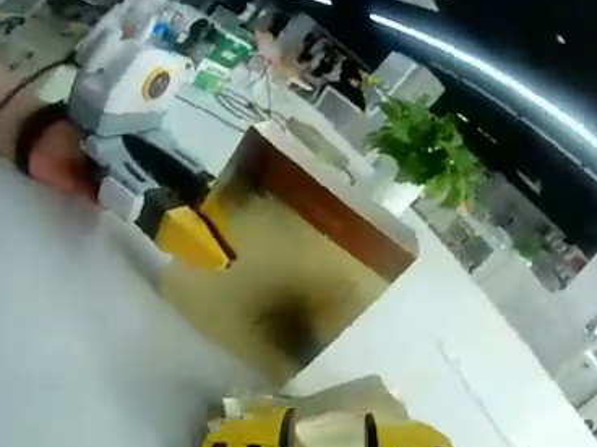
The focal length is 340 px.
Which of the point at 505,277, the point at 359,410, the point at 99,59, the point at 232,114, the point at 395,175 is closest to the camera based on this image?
the point at 99,59

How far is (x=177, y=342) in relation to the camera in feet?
0.739

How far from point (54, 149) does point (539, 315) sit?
1.279 meters

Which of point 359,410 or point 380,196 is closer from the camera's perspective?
point 359,410

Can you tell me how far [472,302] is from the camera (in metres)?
0.797

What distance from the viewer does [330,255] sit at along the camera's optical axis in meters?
0.197

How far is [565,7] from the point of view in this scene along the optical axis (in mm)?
1707

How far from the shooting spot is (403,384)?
342 mm

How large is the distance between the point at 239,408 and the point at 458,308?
0.636 m

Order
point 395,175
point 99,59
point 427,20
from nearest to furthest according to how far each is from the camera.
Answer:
1. point 99,59
2. point 395,175
3. point 427,20

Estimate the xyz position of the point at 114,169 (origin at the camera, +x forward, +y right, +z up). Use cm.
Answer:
(19.7, -11.9, 3.6)

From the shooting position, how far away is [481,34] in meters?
3.185

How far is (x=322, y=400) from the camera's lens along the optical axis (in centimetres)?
20.9

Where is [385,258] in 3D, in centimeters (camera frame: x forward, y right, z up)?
(18.9, 4.9, -2.0)

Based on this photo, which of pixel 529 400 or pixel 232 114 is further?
pixel 232 114

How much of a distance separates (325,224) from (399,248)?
44 mm

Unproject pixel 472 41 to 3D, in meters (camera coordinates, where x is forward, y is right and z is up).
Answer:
(3.446, 2.070, 2.338)

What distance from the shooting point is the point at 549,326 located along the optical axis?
2.902 ft

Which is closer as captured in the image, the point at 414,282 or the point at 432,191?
the point at 414,282

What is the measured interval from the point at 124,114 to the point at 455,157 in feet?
2.550

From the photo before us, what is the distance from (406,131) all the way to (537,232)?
5.184 meters

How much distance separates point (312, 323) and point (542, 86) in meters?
4.240

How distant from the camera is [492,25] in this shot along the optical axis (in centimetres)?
284.0
